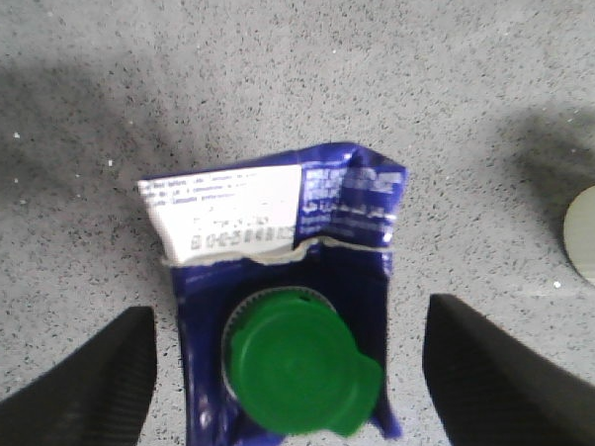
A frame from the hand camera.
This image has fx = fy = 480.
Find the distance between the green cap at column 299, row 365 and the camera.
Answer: ~4.5 inches
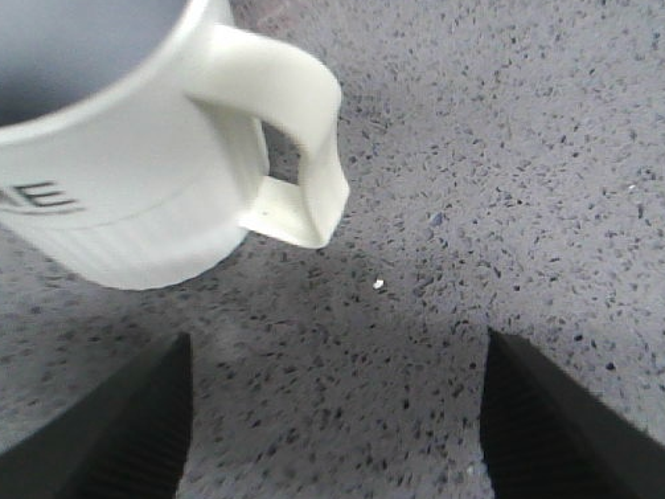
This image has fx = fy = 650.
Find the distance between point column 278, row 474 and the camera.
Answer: ~7.2 inches
